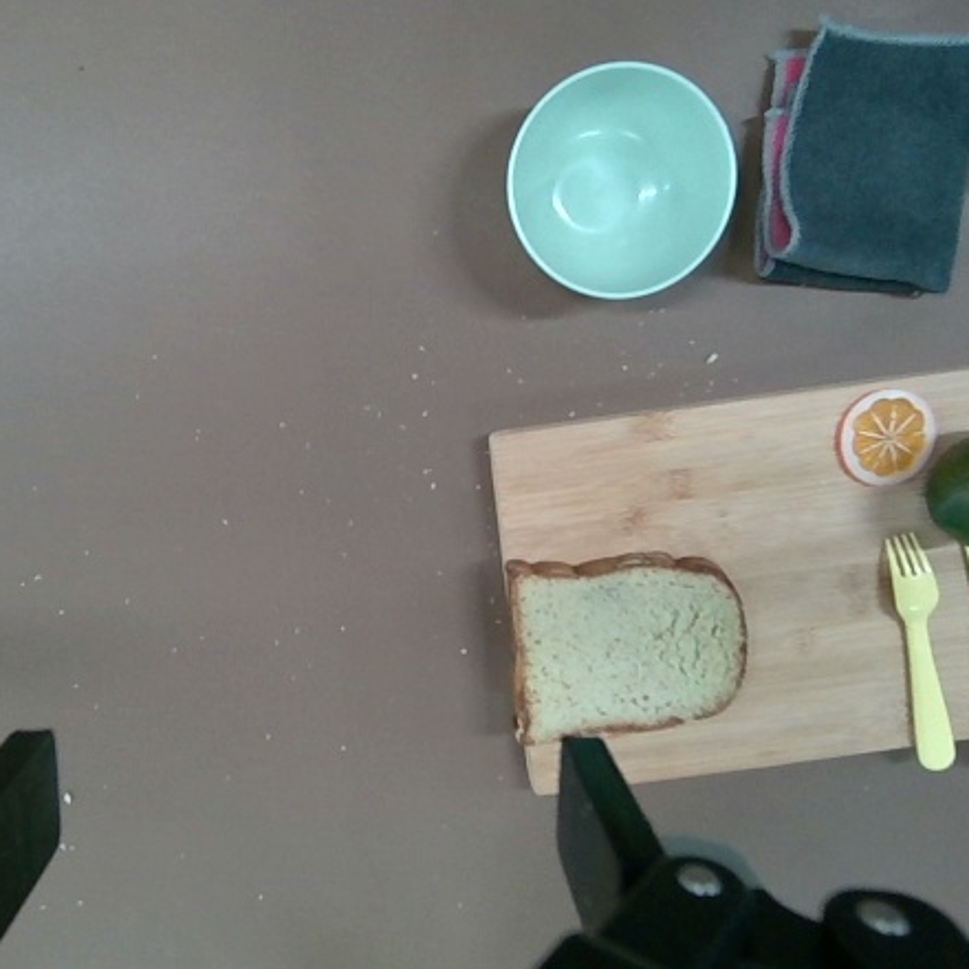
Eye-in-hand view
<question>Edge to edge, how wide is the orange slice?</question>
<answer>2.3 in</answer>
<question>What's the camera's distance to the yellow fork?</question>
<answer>20.1 in</answer>
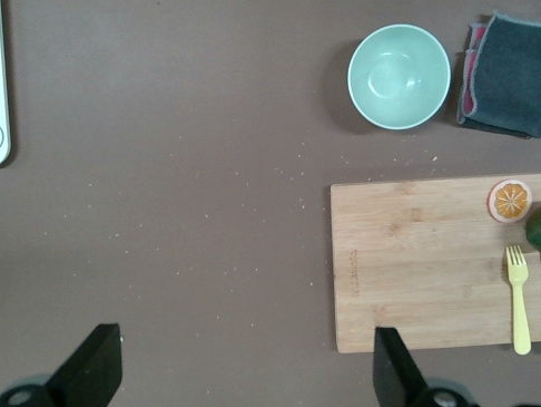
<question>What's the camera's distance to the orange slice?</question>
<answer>22.0 in</answer>
